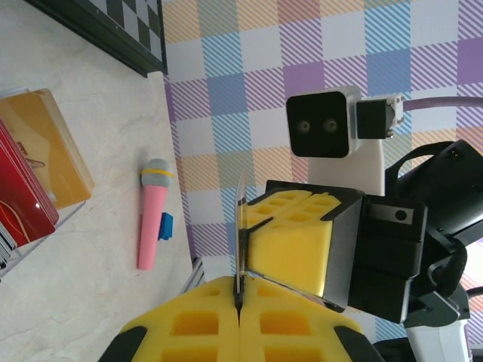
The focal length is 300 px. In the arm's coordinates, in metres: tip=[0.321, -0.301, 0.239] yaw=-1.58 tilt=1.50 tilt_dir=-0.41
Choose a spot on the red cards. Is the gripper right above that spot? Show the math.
Red cards: at (20, 199)
Spot straight below the gripper: left of the picture
Error right in the picture ~ 0.035 m
Error up in the picture ~ 0.085 m
Picture right, in the arm's axes = (cos(yaw), sin(yaw)) = (cos(-1.58), sin(-1.58)) = (-0.009, -1.000)
Picture up, in the arm's axes = (-sin(yaw), cos(yaw)) = (1.000, -0.009)
Move = error right * picture right + error up * picture up = 0.035 * (-0.009, -1.000) + 0.085 * (1.000, -0.009) = (0.085, -0.036) m
Goal = tip + move = (0.321, -0.301) + (0.085, -0.036) = (0.406, -0.337) m
Distance to move = sqrt(0.085**2 + (-0.036)**2) = 0.092 m
Lined up (within 0.02 m)? 0.092 >= 0.02, so no
